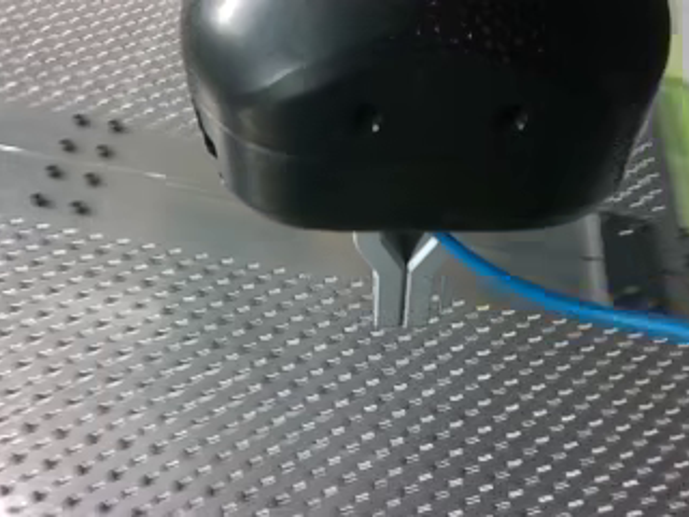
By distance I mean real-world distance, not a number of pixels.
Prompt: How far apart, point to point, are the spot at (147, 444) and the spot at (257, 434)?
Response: 6.9 cm

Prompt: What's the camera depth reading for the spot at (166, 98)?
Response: 59.4 cm

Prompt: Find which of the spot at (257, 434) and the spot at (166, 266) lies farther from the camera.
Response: The spot at (166, 266)

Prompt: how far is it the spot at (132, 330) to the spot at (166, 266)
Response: 5.7 cm

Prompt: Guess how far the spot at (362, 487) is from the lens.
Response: 41.3 cm

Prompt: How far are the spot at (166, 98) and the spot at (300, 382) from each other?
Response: 29.9 cm

